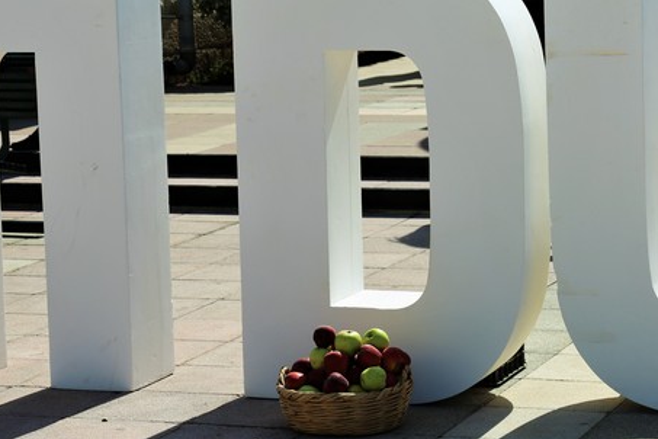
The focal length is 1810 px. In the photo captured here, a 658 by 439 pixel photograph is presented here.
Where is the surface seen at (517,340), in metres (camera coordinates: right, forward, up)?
(0.64, 6.09, -0.41)

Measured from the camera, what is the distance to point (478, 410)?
6016 mm

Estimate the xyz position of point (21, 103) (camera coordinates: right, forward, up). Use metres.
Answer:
(-1.77, 10.51, 0.67)

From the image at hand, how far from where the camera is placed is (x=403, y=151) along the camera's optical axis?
1066 cm

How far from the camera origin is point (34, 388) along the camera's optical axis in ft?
21.7

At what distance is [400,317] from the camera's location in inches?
242

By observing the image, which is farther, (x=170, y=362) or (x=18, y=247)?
(x=18, y=247)

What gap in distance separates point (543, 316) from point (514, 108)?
177 cm

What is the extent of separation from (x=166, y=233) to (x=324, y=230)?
2.34 ft

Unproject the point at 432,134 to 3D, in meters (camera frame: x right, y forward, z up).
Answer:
(0.34, 5.97, 0.28)

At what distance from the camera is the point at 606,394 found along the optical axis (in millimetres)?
6143

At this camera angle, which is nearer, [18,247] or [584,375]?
[584,375]

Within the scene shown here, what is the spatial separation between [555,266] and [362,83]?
28.9 ft

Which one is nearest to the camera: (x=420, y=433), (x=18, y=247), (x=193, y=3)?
(x=420, y=433)

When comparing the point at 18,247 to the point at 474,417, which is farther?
the point at 18,247

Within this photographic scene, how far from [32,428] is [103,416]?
9.7 inches

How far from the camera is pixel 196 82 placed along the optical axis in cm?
1506

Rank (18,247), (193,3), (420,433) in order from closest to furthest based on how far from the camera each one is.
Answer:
(420,433), (18,247), (193,3)

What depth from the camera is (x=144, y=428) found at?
5999 mm

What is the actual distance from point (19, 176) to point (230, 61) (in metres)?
4.10

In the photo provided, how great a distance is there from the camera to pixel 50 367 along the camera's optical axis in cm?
671

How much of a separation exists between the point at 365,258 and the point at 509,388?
2.53 m

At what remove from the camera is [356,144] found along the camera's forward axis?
632 centimetres
